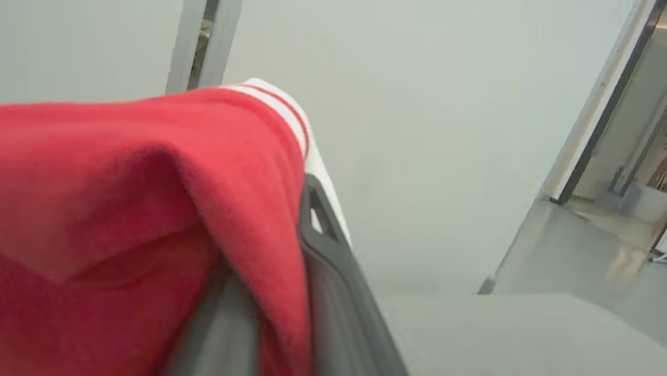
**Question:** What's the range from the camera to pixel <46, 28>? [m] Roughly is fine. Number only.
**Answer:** 0.45

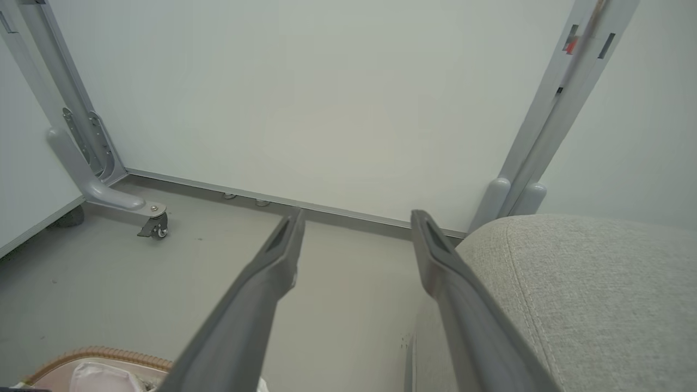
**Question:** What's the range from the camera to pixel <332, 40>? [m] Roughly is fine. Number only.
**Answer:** 0.44

